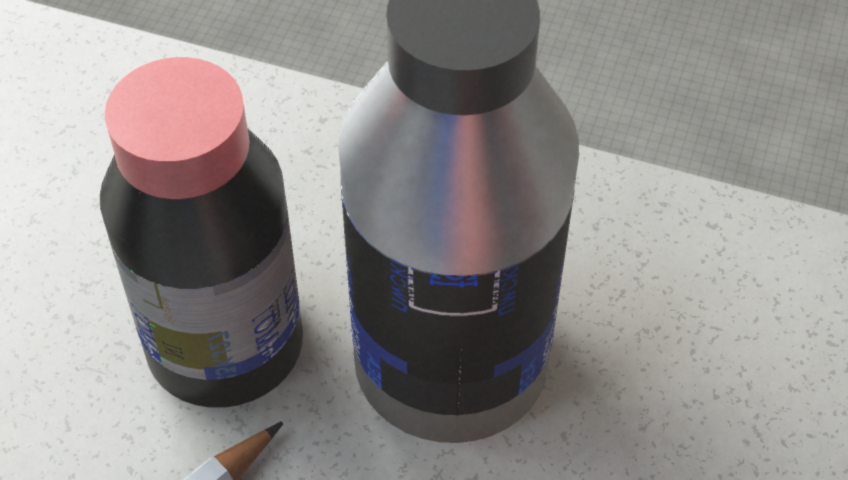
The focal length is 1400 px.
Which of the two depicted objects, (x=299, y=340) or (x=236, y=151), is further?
(x=299, y=340)

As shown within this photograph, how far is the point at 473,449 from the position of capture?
36.1 centimetres

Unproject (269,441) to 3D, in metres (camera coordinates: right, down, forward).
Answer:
(-0.039, 0.051, 0.356)

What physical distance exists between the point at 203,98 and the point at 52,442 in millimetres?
112

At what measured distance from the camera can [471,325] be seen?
31.6 centimetres

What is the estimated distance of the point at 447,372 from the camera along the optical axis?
33.3cm

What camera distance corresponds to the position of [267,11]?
1.35 m

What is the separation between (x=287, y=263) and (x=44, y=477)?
0.278ft

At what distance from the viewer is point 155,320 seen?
33.8 cm

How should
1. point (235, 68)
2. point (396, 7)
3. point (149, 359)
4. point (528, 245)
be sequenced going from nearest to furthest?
point (396, 7) → point (528, 245) → point (149, 359) → point (235, 68)

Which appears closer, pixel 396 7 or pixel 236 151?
pixel 396 7

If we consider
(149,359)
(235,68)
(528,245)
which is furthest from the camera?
(235,68)

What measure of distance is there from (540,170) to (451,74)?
0.04 m

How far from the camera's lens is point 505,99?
27.5cm

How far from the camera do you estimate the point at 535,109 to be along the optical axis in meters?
0.29

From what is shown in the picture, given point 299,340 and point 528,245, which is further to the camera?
point 299,340

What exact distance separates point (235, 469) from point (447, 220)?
101 mm

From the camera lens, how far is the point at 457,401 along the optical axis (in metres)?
0.34

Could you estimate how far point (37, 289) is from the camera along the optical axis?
390 mm

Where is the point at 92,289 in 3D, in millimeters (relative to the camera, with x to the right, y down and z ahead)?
(-92, 14, 390)

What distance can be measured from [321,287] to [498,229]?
0.364 ft

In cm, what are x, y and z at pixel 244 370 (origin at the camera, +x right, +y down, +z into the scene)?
(-4.6, 3.3, 35.6)

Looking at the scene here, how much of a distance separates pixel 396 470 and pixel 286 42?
1.01m
